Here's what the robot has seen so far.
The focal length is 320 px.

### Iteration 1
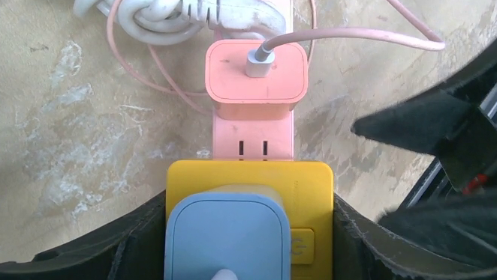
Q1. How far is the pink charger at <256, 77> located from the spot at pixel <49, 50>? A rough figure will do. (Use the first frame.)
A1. 15 cm or so.

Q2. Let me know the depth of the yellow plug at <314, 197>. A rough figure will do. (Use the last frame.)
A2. About 11 cm.


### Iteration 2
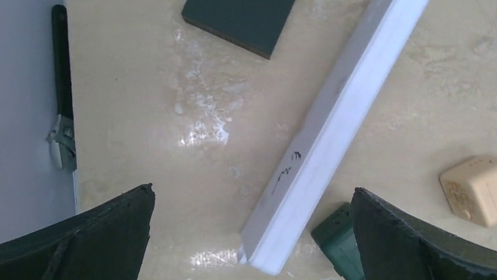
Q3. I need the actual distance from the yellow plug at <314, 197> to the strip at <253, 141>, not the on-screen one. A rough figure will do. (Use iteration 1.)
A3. That's roughly 6 cm.

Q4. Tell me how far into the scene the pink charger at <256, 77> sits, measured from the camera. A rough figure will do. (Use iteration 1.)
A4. Its depth is about 14 cm.

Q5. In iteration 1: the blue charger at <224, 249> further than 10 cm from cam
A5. Nope

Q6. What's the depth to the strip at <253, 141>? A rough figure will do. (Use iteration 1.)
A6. 17 cm.

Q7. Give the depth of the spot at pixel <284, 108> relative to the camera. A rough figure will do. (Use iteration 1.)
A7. Looks like 15 cm.

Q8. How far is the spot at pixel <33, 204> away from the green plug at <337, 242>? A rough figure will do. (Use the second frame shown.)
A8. Looks like 30 cm.

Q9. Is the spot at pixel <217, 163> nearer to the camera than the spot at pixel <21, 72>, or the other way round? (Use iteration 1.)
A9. Pretty sure it's the spot at pixel <217, 163>.

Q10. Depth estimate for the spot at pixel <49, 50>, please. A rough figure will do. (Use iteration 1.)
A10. 21 cm or so.

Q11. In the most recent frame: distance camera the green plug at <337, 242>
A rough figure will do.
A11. It's 30 cm away.

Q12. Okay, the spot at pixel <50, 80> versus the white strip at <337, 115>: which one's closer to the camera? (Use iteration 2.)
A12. The white strip at <337, 115> is in front.

